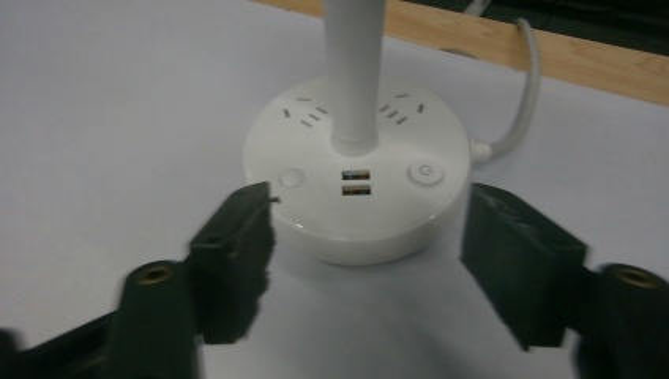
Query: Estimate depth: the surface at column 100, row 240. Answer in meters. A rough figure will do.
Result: 0.18m
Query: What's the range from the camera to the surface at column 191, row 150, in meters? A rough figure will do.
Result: 0.22m
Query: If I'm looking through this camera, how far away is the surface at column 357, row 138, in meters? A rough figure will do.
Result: 0.16m
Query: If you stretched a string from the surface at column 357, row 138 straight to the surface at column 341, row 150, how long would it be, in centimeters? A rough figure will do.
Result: 1cm
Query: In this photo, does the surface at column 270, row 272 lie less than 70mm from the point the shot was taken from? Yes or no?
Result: no
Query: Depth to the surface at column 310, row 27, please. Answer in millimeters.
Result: 296mm
